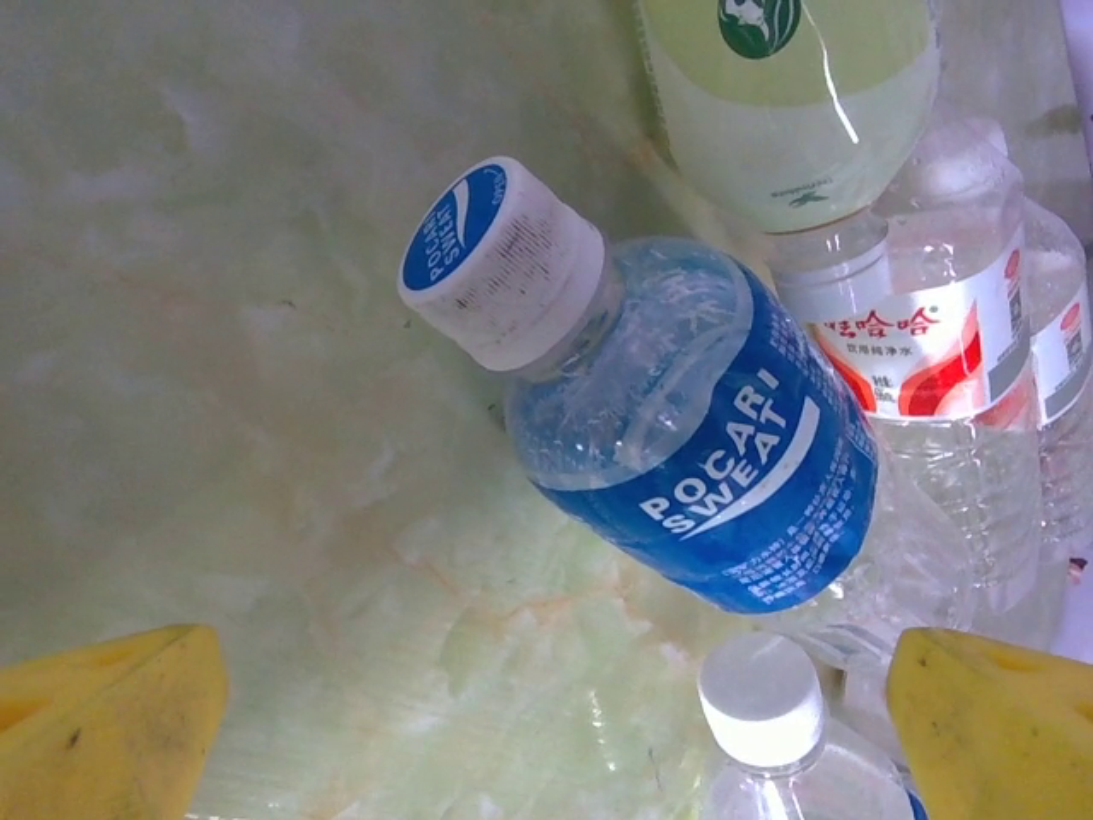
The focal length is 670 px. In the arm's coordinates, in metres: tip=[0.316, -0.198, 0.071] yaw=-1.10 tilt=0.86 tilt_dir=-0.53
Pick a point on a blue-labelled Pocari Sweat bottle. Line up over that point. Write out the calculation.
Blue-labelled Pocari Sweat bottle: at (683, 463)
Going straight down, the gripper lands at: (360, 536)
Offset right in the image ≈ 0.033 m
Offset up in the image ≈ 0.018 m
Image right, in the arm's axes = (cos(yaw), sin(yaw)) = (cos(-1.10), sin(-1.10)) = (0.454, -0.891)
Image up, in the arm's axes = (-sin(yaw), cos(yaw)) = (0.891, 0.454)
Move = offset right · image right + offset up · image up = 0.033 · (0.454, -0.891) + 0.018 · (0.891, 0.454) = (0.031, -0.021) m
Target = tip + move = (0.316, -0.198) + (0.031, -0.021) = (0.347, -0.219) m
Length of the move = √(0.031² + (-0.021)²) = 0.037 m
Lined up before the move (within 0.02 m)? 0.037 ≥ 0.02, so no
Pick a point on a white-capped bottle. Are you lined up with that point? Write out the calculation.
White-capped bottle: at (765, 697)
Going straight down, the gripper lands at: (360, 536)
Offset right in the image ≈ 0.095 m
Offset up in the image ≈ -0.053 m
Image right, in the arm's axes = (cos(yaw), sin(yaw)) = (cos(-1.10), sin(-1.10)) = (0.454, -0.891)
Image up, in the arm's axes = (-sin(yaw), cos(yaw)) = (0.891, 0.454)
Move = offset right · image right + offset up · image up = 0.095 · (0.454, -0.891) + (-0.053) · (0.891, 0.454) = (-0.004, -0.109) m
Target = tip + move = (0.316, -0.198) + (-0.004, -0.109) = (0.312, -0.307) m
Length of the move = √((-0.004)² + (-0.109)²) = 0.109 m
Lined up (within 0.02 m)? 0.109 ≥ 0.02, so no
